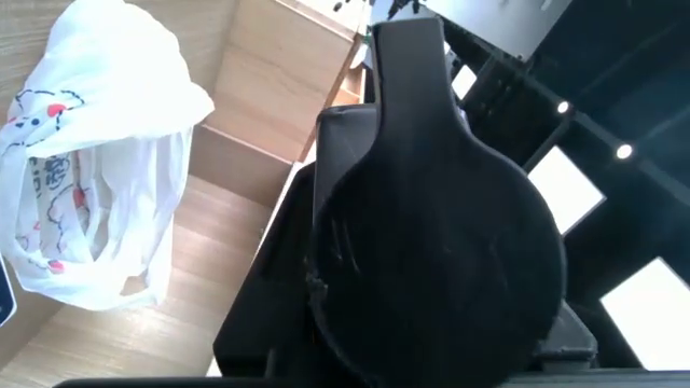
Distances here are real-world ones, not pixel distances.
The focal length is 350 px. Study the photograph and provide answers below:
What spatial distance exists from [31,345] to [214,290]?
0.253m

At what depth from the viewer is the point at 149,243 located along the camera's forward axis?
492 millimetres

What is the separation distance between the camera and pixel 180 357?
521 mm

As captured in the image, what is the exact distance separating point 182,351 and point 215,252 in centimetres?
21.4

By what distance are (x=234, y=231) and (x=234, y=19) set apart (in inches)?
17.18

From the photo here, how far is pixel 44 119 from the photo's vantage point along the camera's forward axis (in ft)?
0.920

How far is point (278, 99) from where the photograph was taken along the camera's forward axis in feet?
2.601

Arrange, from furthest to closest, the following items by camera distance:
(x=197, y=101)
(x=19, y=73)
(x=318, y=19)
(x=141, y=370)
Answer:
1. (x=318, y=19)
2. (x=141, y=370)
3. (x=197, y=101)
4. (x=19, y=73)

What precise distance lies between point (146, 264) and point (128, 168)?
5.27 inches

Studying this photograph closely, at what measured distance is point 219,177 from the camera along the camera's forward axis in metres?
0.862

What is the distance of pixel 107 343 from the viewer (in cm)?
48.7

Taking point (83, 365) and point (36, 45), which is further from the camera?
point (83, 365)

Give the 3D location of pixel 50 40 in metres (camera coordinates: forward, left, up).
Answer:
(0.286, 0.241, 0.126)

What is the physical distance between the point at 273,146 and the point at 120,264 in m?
0.459

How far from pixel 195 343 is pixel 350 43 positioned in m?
0.626

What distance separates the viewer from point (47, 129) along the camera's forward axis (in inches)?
10.90

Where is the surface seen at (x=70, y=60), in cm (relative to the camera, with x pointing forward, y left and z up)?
(28.8, 22.6, 11.0)

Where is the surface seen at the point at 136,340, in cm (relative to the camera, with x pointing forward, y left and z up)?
(51.0, 30.3, -21.5)

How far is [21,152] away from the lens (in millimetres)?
277

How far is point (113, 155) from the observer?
1.526ft

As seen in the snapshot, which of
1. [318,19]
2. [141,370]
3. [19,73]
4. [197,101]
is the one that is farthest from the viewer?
[318,19]

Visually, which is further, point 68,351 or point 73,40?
point 68,351
